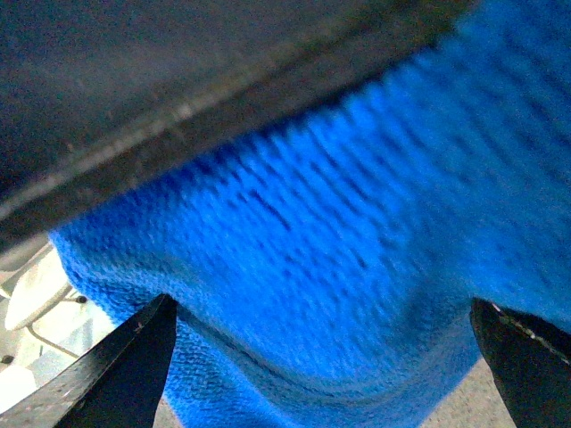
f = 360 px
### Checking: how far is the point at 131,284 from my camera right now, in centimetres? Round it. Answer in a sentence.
The point at 131,284 appears at a camera distance of 9 centimetres.

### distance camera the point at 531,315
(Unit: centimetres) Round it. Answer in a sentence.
Relative to the camera, the point at 531,315 sits at a depth of 8 centimetres.

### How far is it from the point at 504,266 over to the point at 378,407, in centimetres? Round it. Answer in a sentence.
The distance of the point at 504,266 from the point at 378,407 is about 7 centimetres.

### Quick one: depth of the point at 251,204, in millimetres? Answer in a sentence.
The camera is separated from the point at 251,204 by 64 millimetres.

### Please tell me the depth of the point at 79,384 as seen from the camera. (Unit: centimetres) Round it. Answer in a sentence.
Relative to the camera, the point at 79,384 sits at a depth of 6 centimetres.

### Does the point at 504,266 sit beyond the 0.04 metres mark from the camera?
yep

